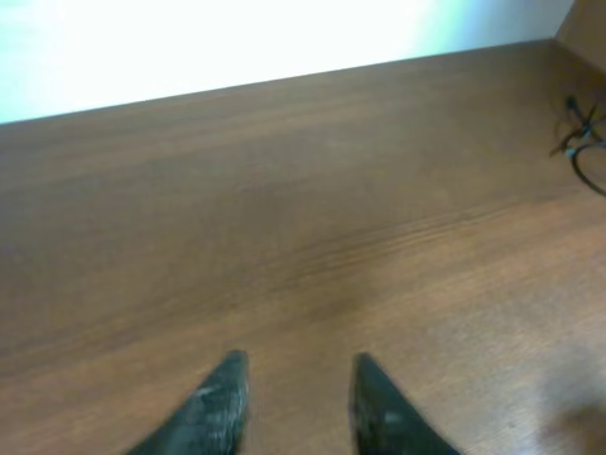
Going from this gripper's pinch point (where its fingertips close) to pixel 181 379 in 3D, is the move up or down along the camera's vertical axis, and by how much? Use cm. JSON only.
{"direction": "down", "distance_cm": 12.1}

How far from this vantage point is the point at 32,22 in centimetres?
54.7

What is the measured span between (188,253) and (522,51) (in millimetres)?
887

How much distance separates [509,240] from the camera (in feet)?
1.877

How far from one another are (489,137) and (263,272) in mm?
484

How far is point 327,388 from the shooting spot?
0.425 metres

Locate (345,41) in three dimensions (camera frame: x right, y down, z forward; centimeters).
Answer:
(8.0, -35.0, 76.7)

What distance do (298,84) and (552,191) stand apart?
1.550 ft

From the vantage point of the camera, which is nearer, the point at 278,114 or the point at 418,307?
the point at 418,307

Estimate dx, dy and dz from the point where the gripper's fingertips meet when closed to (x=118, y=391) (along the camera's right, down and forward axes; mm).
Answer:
(-183, 128, 310)

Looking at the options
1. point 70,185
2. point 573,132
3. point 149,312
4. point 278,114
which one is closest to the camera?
point 149,312

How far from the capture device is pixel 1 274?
18.58 inches

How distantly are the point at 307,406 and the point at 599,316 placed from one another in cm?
38.7

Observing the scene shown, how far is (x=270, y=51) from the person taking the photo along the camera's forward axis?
2.368ft

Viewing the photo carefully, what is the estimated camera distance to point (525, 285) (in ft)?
1.728

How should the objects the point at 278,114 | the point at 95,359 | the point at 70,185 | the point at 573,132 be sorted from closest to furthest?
the point at 95,359
the point at 70,185
the point at 278,114
the point at 573,132

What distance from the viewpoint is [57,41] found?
576 millimetres

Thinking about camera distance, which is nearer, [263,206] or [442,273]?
[442,273]

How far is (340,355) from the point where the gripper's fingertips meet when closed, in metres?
0.370

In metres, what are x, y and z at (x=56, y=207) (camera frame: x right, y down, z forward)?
(-0.324, -0.026, 0.538)

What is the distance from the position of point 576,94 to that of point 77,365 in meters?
0.994

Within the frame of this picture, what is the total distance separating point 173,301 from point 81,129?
0.348 meters

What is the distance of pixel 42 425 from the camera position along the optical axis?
1.248 feet

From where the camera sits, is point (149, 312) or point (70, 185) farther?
point (70, 185)

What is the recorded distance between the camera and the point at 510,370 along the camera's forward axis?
45.3 cm

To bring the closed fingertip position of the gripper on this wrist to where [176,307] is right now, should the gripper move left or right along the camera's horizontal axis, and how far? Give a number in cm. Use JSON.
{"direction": "left", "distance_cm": 14.4}

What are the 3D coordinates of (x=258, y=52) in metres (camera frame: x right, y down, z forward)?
(-0.078, -0.305, 0.714)
